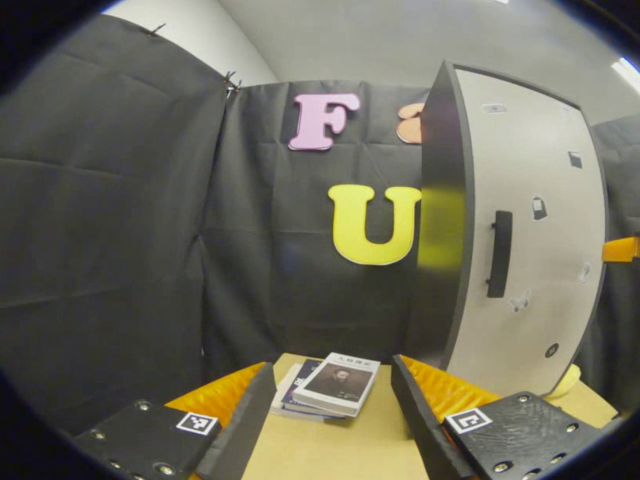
Input: What is the distance between the camera and the point at (322, 421)? No need to be exact. Don't use digits.
Output: Forty-nine centimetres
Input: Give the 3D distance separating the point at (176, 306) and the point at (416, 195). No need to be exact. Don't use digits.
Output: Ninety-nine centimetres
Input: At what distance from the camera does the point at (176, 306) appear? No need to be exact. Don't use digits.
Output: Seventy-seven centimetres
Input: Estimate the distance from the camera to the point at (416, 195). No need to be exact. Don't use digits.
Output: Eighty-five centimetres
